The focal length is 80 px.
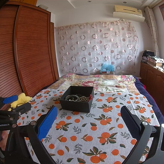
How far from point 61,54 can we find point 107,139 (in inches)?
94.90

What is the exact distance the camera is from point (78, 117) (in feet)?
0.932

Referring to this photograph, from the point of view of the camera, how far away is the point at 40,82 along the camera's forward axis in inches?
43.95

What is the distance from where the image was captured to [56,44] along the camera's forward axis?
84.43 inches

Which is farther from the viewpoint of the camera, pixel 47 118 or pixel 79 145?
pixel 79 145

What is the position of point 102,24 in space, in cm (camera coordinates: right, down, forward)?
(50.9, -154.9, 159.5)

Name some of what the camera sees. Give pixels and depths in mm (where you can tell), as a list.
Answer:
- dark bead string (85, 98)
- silver bangle (72, 97)
- red cord (91, 97)
- wooden wardrobe (20, 50)
- yellow plush toy (20, 100)
- orange-print cloth (98, 127): 229 mm

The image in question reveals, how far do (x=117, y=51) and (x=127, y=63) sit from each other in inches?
17.90

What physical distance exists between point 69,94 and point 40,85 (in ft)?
3.020

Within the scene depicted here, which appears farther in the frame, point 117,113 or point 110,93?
point 110,93

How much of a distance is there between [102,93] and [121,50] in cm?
185.8

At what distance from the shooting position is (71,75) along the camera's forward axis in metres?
1.563

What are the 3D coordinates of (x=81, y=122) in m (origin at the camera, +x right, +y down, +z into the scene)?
(-0.004, 0.150, 0.260)

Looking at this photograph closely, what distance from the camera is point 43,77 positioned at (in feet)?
3.885

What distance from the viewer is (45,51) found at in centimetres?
117.1

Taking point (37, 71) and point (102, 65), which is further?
point (102, 65)

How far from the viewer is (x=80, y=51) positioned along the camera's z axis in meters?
2.071

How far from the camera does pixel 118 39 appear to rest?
165.1 centimetres
